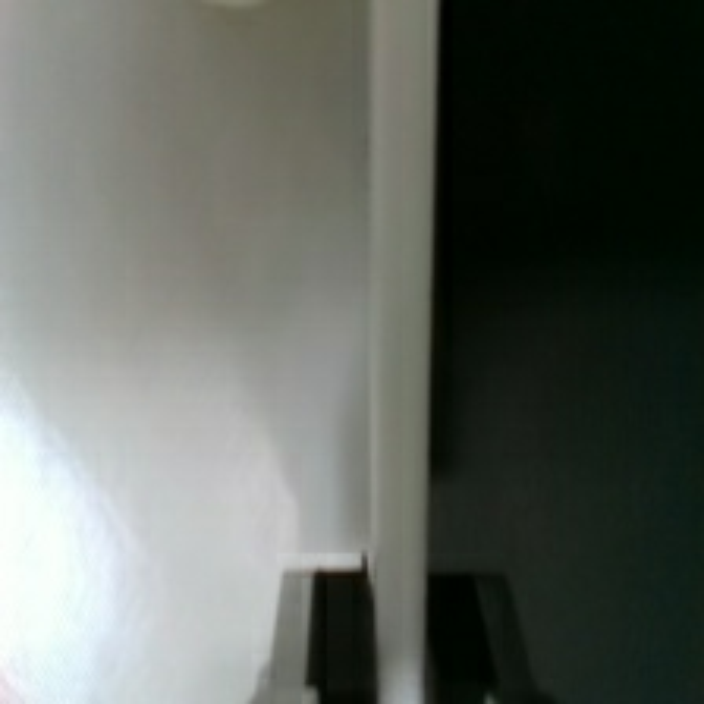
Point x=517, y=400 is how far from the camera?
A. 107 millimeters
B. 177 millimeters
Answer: A
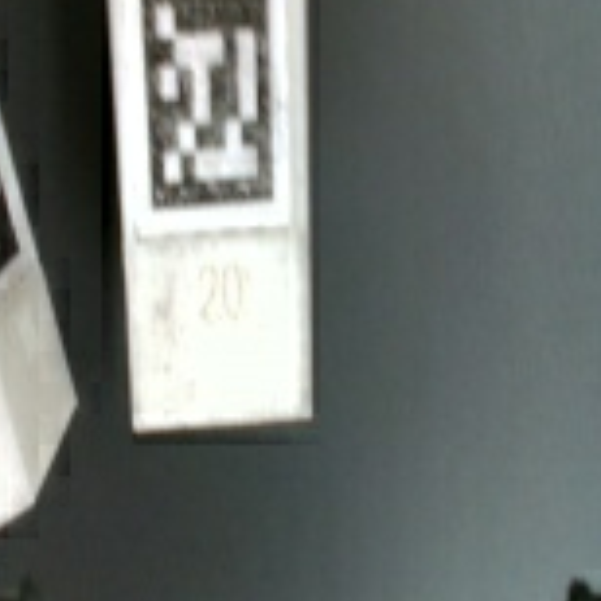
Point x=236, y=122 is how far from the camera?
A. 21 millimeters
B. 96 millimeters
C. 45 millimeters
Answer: B
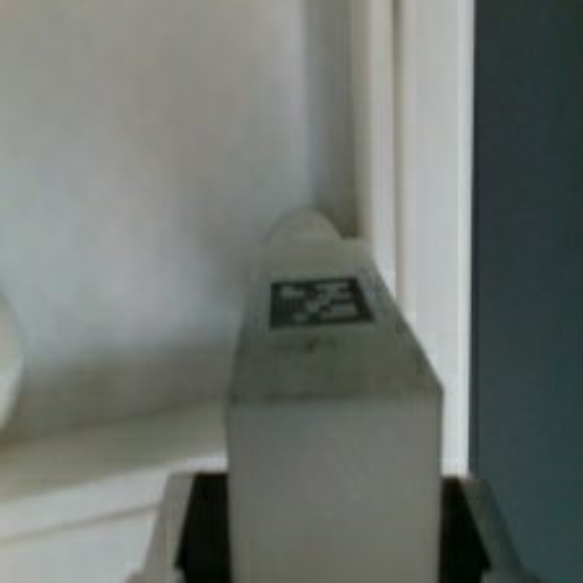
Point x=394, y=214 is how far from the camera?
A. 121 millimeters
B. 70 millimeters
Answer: A
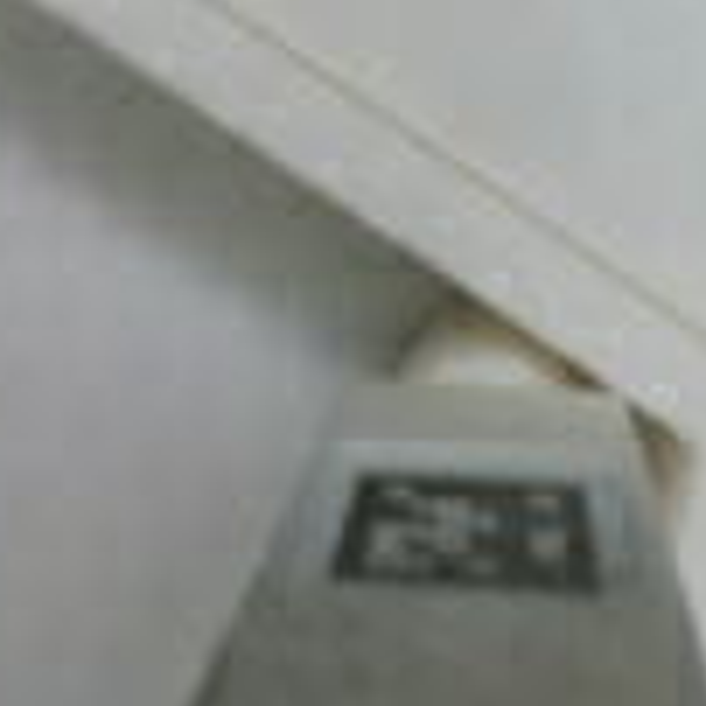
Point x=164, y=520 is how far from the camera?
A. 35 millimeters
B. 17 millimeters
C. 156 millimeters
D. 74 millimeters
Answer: C
